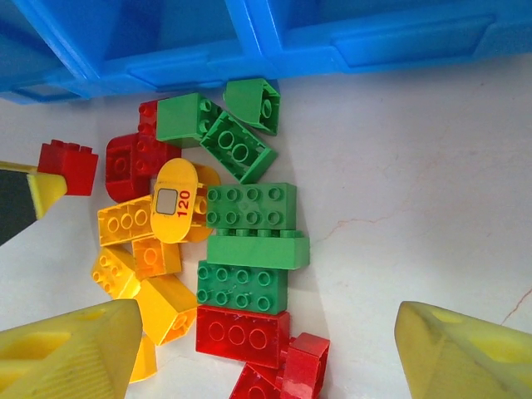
Operator: What's the camera's distance to the green lego at (233, 287)?
Robot: 0.225 m
Operator: Longest visible extent of the green lego at (233, 287)?
Robot: 0.065 m
Operator: How about the orange lego at (158, 258), does it exceed 0.01 m across?
Robot: yes
Operator: In the actual world, the green lego at (233, 287) is how far from the long green brick at (253, 248)?
Robot: 0.036 m
Operator: Camera distance of the orange lego at (158, 258)?
Robot: 0.255 m
